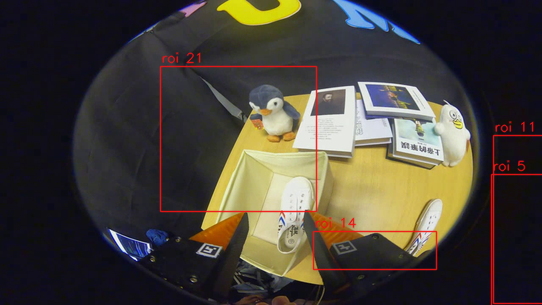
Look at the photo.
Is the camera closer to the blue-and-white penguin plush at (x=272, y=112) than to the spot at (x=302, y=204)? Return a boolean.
false
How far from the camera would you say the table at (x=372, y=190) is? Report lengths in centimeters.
28.9
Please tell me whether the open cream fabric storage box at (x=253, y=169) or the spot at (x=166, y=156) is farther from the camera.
spot at (x=166, y=156)
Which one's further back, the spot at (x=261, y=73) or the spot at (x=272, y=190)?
spot at (x=261, y=73)
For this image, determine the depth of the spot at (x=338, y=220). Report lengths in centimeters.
30.0
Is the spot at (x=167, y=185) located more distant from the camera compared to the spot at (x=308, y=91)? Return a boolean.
true
